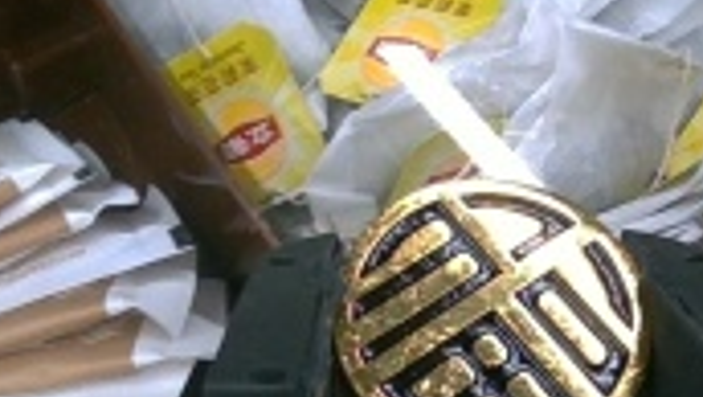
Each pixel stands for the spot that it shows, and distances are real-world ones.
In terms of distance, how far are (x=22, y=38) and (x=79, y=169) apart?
0.140ft

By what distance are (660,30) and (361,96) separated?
0.058 m

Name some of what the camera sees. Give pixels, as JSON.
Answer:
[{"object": "round medallion", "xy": [492, 329]}]

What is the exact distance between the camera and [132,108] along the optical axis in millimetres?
166

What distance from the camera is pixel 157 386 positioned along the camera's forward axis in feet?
0.417

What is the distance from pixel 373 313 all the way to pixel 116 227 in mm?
82

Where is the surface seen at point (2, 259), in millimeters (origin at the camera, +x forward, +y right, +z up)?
(151, -58, -10)

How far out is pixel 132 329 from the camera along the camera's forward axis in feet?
0.449

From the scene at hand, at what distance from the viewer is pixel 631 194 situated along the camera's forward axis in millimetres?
157

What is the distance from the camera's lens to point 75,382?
0.423 ft

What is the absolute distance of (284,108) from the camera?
16.6 cm

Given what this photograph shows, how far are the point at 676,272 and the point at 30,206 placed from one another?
11.0cm

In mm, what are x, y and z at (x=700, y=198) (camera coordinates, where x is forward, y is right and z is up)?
(137, 55, 0)

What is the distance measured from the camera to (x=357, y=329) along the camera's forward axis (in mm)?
83

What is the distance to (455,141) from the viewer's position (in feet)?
0.479
